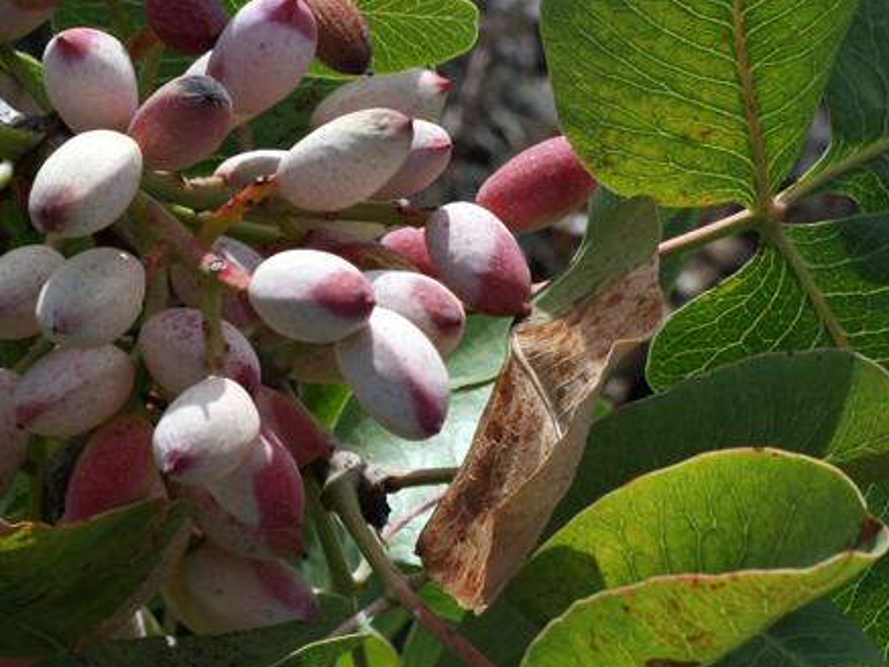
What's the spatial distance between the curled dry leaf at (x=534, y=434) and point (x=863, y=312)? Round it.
7 cm
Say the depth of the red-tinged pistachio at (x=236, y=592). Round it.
45 cm
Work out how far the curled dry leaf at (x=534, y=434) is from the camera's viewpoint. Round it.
42 cm
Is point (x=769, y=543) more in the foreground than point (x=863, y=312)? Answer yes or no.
Yes
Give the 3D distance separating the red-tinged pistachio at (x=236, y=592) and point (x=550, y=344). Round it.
6 cm
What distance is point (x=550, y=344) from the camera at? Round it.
44 cm
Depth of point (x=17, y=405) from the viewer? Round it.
43 cm
